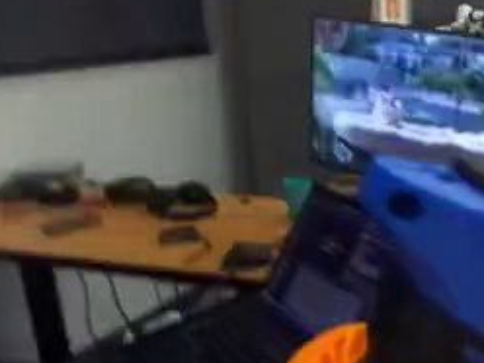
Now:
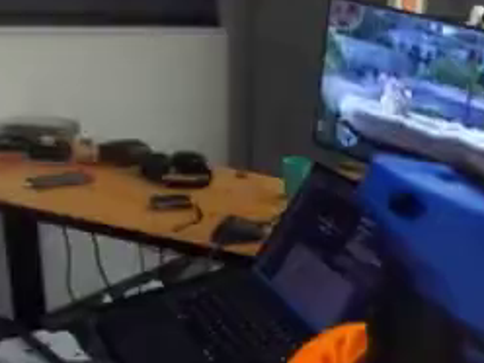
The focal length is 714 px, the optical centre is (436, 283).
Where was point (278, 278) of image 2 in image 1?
[287, 300]
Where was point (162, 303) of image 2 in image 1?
[180, 337]
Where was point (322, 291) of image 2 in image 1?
[331, 309]
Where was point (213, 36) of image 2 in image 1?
[205, 64]
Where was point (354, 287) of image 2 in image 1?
[360, 302]
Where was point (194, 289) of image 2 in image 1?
[207, 321]
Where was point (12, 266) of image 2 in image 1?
[33, 312]
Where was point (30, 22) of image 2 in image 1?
[25, 73]
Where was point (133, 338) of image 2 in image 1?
out of view
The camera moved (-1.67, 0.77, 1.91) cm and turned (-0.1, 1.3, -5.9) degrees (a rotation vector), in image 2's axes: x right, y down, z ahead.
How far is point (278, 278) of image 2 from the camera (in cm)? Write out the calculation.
Same point in image 1: (287, 300)
Lens distortion: small
Corrected for the turn = (287, 300) rotated by (0.1, -1.3, 5.9) degrees = (269, 283)
Disparity in x = 269 - 278 = -9 px, too small to triangulate
Depth ≈ 107.9 cm
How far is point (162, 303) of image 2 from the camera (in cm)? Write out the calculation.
Same point in image 1: (180, 337)
Lens distortion: small
Corrected for the turn = (180, 337) rotated by (0.1, -1.3, 5.9) degrees = (157, 309)
Disparity in y = 309 - 303 = 6 px, too small to triangulate
Depth ≈ 105.6 cm
